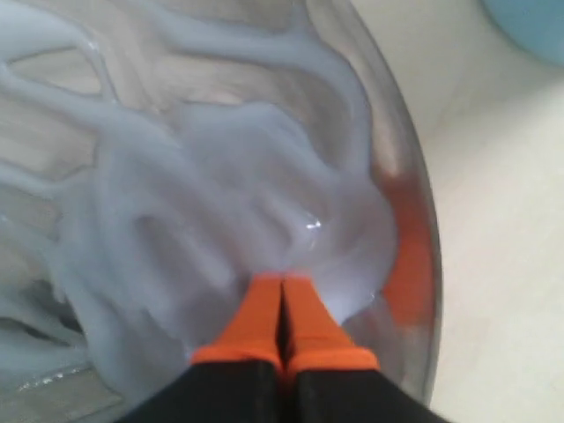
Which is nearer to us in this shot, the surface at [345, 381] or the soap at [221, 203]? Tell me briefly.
Looks like the surface at [345, 381].
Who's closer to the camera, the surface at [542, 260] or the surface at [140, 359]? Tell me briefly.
the surface at [140, 359]
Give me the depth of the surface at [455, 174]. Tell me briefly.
Depth: 0.138 m.
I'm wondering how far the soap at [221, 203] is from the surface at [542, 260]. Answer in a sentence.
My estimate is 0.113 m.
